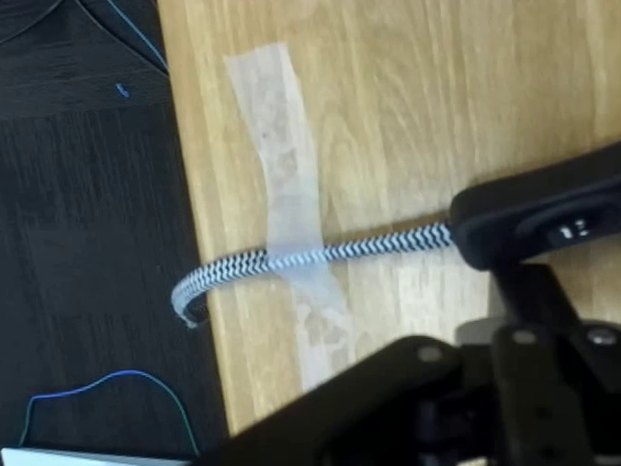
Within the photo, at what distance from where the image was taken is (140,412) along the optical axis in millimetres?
1231

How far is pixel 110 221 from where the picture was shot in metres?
1.143

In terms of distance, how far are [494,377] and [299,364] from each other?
4.08 inches

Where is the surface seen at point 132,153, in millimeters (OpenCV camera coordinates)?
(-270, -123, 1092)

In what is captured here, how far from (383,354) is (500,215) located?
0.045 meters

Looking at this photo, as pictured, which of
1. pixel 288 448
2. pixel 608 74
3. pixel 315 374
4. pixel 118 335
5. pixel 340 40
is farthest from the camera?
pixel 118 335

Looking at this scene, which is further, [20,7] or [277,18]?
[20,7]

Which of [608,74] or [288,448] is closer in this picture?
[288,448]

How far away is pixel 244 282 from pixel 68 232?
1053mm

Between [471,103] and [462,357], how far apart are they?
0.070 metres

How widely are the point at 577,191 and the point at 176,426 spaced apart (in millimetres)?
1159

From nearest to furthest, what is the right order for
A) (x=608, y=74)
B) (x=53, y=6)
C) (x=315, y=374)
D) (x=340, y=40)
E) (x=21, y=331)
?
(x=608, y=74), (x=340, y=40), (x=315, y=374), (x=53, y=6), (x=21, y=331)

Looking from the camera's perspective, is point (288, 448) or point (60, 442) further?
point (60, 442)

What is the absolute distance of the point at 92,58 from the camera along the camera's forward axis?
107.7 centimetres

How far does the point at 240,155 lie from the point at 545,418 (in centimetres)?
12.3

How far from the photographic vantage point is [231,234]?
20.1 cm

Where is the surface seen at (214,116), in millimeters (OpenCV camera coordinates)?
(-26, -33, 193)

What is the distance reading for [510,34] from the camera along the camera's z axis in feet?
0.510

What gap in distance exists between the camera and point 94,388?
126.1 cm

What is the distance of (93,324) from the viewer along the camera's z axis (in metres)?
1.221

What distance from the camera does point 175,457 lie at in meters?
1.227

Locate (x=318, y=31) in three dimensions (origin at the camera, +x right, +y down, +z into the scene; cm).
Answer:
(0.2, -5.2, 17.5)

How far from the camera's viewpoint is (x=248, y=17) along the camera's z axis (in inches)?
7.16
